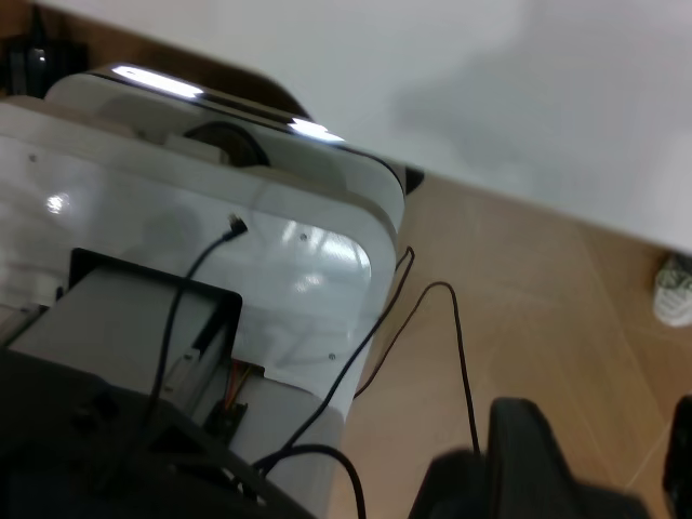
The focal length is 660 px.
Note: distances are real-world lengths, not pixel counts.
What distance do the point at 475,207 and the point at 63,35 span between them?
0.39 meters

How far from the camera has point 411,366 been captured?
72.7 centimetres

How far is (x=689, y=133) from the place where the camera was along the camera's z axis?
0.36 meters

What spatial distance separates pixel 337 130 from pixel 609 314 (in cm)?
41.8

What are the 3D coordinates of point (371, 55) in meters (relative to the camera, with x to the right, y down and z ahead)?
(0.017, -0.116, 0.364)

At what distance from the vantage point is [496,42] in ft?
1.16

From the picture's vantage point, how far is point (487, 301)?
682mm

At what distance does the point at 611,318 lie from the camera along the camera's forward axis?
67.5 cm

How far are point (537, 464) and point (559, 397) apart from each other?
0.67 metres

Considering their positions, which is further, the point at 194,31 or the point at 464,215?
the point at 464,215

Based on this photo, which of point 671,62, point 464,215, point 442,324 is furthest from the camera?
point 442,324

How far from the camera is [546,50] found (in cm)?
35.2

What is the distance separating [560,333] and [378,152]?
1.278ft

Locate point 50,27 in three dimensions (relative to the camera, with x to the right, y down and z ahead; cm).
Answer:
(-17.9, -14.7, 41.1)

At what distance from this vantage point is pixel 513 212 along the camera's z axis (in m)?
0.64

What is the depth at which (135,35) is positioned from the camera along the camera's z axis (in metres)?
0.38

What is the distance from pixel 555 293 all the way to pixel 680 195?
299 millimetres

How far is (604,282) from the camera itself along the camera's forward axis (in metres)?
0.66

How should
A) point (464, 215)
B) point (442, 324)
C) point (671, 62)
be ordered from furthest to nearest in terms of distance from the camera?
point (442, 324) > point (464, 215) > point (671, 62)

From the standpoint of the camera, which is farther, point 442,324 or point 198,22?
point 442,324

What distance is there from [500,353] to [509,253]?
4.67 inches

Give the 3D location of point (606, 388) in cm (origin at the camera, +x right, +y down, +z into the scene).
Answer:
(28.5, 13.3, 71.2)

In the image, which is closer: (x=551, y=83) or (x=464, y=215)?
(x=551, y=83)
